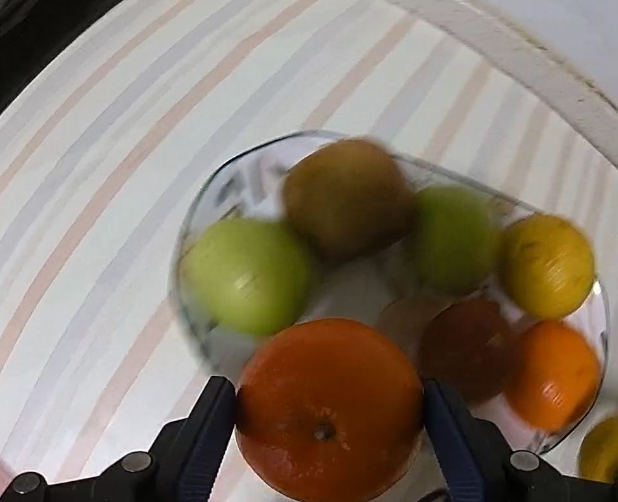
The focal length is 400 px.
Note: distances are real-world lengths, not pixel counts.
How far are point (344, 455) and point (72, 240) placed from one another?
0.689 ft

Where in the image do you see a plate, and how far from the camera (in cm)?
(221,188), 21.4 cm

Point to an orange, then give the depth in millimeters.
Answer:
(330, 411), 102 millimeters

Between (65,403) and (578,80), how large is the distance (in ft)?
1.483

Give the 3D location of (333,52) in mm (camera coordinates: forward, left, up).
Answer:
(285, -18, 157)

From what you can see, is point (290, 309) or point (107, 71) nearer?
point (290, 309)

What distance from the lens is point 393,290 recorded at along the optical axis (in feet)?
0.746

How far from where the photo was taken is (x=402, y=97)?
280 millimetres

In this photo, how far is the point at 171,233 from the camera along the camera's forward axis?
23.0 cm

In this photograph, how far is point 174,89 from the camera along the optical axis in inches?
10.22

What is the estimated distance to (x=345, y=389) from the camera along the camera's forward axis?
0.342 feet

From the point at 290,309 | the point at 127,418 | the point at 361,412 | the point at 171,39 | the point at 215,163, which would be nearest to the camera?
the point at 361,412

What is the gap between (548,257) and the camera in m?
0.183

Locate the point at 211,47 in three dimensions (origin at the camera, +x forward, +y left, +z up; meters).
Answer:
(0.274, 0.076, 0.158)

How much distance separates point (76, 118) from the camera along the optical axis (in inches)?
9.65

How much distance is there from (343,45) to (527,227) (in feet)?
0.661

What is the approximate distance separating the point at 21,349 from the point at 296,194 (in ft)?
0.639

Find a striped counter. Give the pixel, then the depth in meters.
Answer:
(64,200), 0.227 meters

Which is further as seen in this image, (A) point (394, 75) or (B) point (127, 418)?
(A) point (394, 75)

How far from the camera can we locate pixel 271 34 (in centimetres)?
28.4
